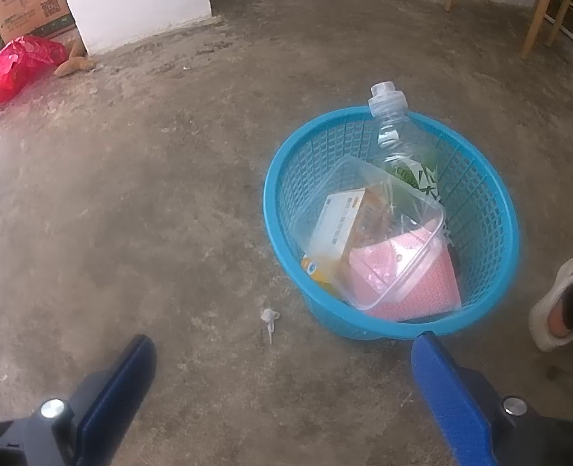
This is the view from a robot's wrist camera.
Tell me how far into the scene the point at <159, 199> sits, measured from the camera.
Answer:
56.6 centimetres
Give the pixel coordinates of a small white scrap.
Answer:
<268, 319>
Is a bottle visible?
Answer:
Yep
